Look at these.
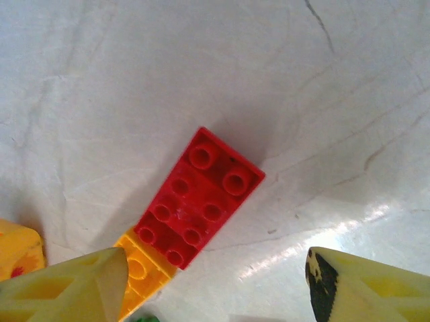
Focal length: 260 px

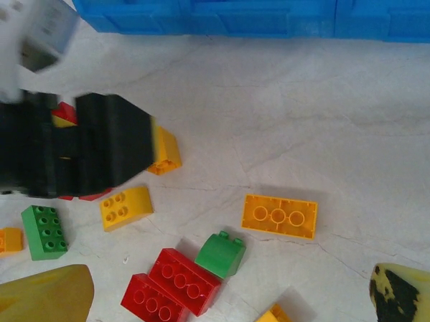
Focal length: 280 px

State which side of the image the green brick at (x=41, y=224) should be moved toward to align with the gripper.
right

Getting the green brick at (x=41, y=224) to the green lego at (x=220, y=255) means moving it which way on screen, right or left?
right

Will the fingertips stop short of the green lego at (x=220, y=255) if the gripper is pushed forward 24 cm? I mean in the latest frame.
no

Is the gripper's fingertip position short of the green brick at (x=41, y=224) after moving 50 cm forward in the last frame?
no

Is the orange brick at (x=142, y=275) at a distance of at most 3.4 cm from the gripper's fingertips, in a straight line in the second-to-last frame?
no

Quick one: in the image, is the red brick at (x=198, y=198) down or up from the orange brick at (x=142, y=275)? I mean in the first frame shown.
up

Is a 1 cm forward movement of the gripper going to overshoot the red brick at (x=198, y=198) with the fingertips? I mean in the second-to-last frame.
no

